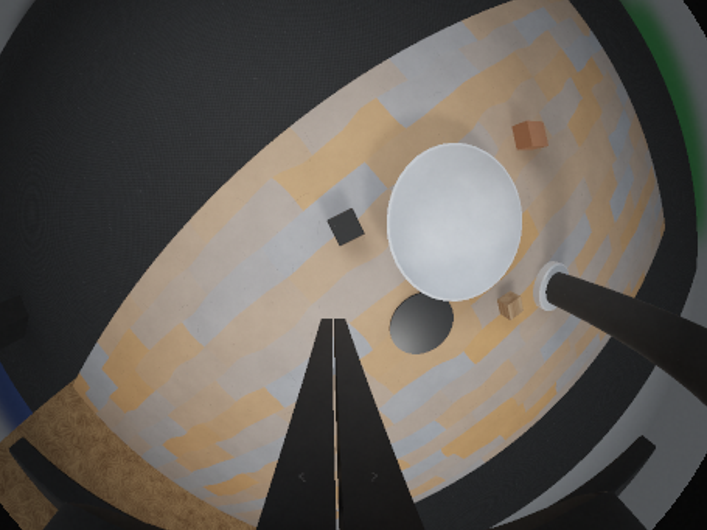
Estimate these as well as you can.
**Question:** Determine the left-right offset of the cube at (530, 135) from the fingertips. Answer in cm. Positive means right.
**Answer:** 29.4

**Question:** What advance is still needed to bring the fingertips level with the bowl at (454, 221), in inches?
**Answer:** 9.0

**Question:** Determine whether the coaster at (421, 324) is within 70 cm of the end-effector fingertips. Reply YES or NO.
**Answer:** YES.

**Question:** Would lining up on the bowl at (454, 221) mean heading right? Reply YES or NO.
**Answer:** YES.

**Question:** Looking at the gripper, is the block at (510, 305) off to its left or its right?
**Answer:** right

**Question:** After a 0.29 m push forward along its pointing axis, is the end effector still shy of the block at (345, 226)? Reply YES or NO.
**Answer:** NO.

